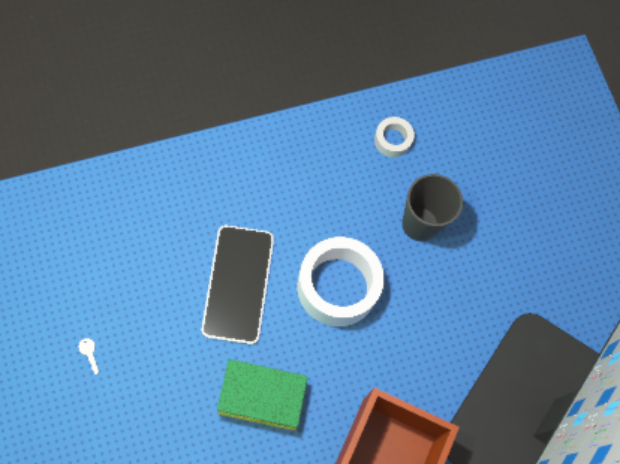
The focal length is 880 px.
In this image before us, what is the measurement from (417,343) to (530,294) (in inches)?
6.43

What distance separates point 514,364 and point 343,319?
0.221 metres

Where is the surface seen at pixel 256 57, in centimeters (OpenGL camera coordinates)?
(-12.9, 42.0, -214.1)

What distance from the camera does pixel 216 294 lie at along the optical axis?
1.096 meters

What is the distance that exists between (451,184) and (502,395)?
0.266 meters

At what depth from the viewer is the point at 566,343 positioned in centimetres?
111.3

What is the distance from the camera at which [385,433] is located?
1.062 metres

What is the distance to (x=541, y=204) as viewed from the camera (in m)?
1.184

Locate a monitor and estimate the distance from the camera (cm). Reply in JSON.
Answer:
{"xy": [596, 431], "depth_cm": 81.7}

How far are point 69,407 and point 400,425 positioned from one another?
0.404m

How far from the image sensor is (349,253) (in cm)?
110.6

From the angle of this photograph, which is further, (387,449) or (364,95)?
(364,95)

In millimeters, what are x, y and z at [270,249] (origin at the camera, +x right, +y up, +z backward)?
(-51, -22, -1122)

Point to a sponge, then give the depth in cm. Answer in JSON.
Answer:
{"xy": [262, 394], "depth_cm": 103.2}

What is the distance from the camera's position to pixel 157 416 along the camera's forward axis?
1.047 meters

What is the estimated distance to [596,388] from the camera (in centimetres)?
91.0

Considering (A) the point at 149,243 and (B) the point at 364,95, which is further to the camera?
(B) the point at 364,95

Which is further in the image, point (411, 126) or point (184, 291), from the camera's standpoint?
point (411, 126)

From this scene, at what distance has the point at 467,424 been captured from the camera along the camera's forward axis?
1.068 metres

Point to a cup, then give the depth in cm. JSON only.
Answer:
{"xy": [430, 207], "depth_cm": 115.5}
